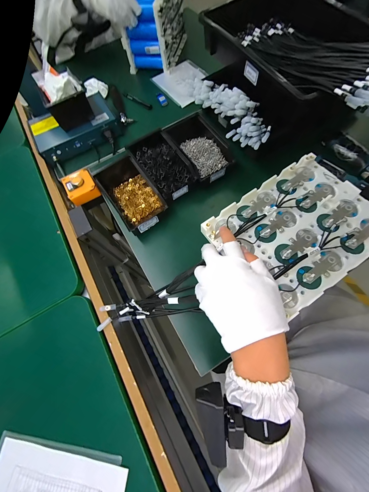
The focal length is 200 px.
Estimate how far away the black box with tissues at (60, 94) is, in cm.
55.2
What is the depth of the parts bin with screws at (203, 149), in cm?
52.2
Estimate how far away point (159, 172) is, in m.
0.475
